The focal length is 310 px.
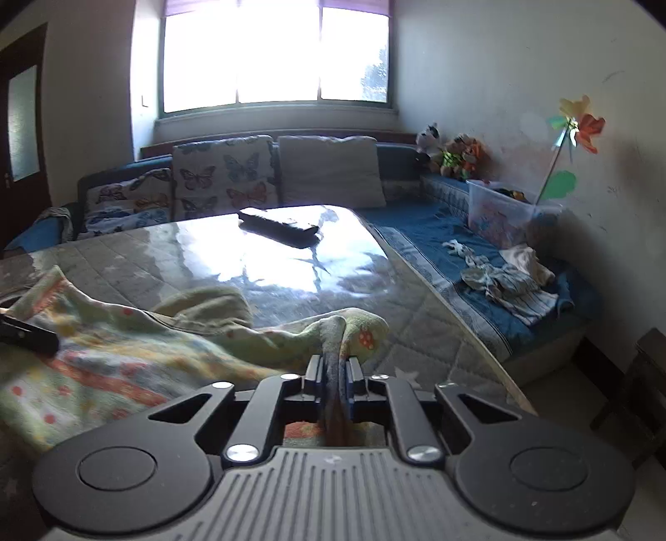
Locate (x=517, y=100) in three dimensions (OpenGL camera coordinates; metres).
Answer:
(0.940, 0.959, -1.153)

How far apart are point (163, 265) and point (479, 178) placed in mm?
1752

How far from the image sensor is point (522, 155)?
123.8cm

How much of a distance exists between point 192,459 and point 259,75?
2.83 metres

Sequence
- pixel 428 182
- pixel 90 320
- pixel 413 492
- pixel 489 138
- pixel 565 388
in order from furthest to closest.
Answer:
pixel 428 182, pixel 489 138, pixel 565 388, pixel 90 320, pixel 413 492

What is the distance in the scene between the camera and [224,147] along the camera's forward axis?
1.53m

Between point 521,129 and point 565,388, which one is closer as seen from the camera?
point 565,388

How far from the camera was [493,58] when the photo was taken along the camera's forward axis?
1.19 metres

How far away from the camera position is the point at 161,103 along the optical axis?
1.97 metres

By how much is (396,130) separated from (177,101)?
1.95 metres

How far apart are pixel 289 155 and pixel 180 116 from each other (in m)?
1.22

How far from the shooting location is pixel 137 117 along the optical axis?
61.44 inches

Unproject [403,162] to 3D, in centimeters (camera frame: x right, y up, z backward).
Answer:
(45.1, 81.0, -184.4)

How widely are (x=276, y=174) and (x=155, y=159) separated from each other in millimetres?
790

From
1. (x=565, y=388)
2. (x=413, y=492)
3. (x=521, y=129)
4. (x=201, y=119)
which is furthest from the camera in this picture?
(x=201, y=119)

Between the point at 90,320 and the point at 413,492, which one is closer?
the point at 413,492

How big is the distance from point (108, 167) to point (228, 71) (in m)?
1.29

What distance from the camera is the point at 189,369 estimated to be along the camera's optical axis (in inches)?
6.72

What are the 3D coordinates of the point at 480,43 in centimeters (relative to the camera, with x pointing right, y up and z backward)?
(87.2, 145.0, -123.5)

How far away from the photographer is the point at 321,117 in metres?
2.31

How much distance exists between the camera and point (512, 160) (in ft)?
4.30

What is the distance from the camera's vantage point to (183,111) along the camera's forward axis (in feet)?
6.77

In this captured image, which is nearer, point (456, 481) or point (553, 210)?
point (456, 481)
